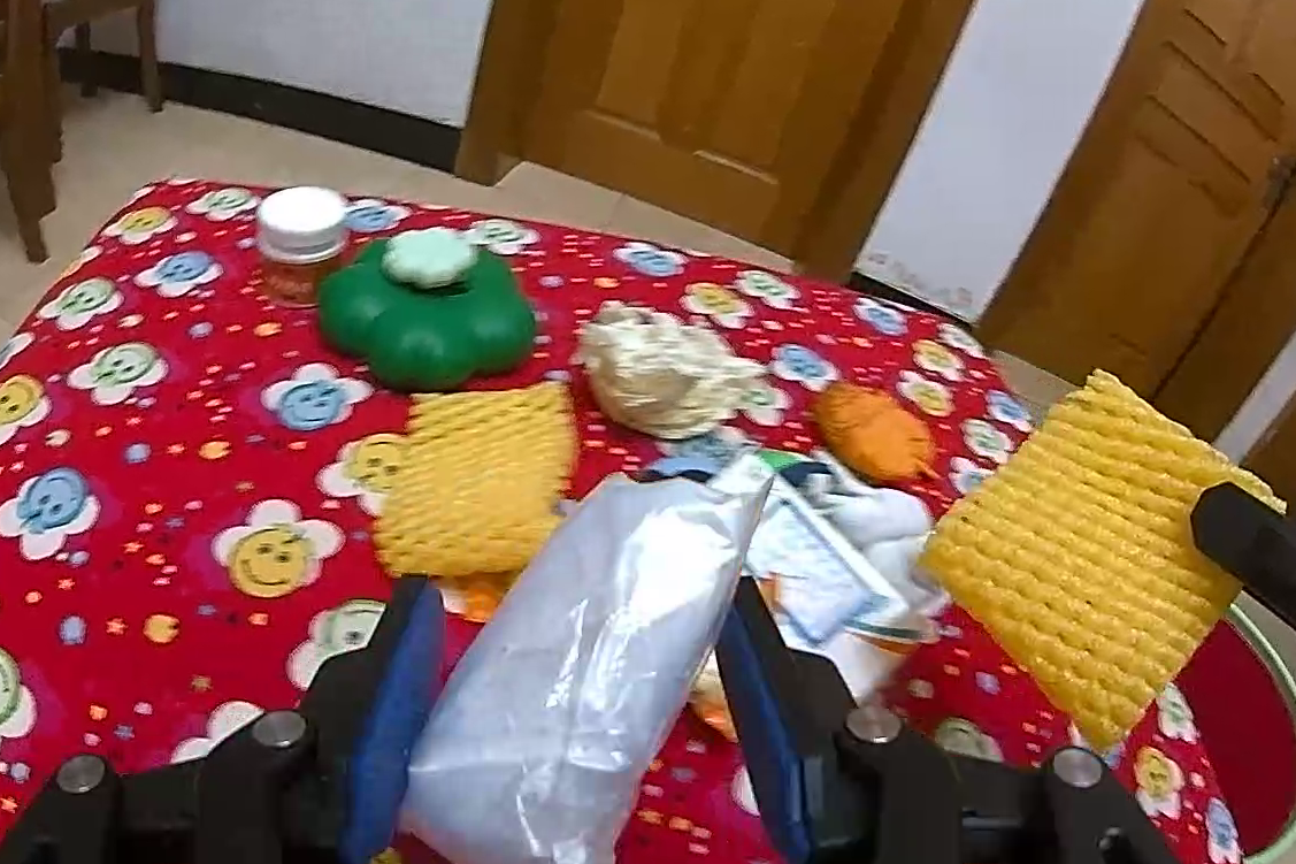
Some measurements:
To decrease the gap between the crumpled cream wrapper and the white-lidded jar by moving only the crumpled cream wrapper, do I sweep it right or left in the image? Left
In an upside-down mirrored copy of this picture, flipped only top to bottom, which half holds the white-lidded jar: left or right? Left
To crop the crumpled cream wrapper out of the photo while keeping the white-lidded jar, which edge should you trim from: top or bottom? Bottom
